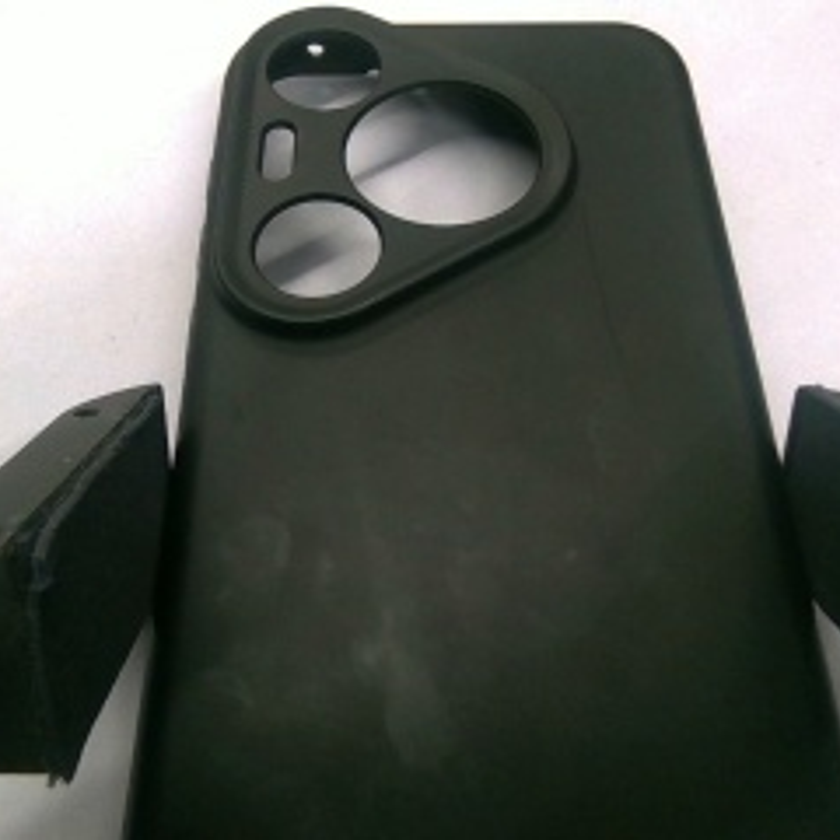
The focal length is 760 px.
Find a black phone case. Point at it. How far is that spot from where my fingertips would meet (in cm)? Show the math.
Where the fingertips would meet: pixel (463, 433), depth: about 11.2 cm
Black phone case: pixel (491, 642), depth: about 7.7 cm
Ahead = object depth - fingertip depth = 7.7 - 11.2 = -3.5 cm
Right of the fingertips: about 0.0 cm
Down from the fingertips: about 2.0 cm
Total distance = sqrt(ahead^2 + right^2 + down^2) = sqrt((-3.5)^2 + 0.0^2 + 2.0^2) = 4.0 cm
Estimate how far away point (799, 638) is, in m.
0.08
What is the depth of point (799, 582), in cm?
8.1
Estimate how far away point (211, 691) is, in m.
0.08
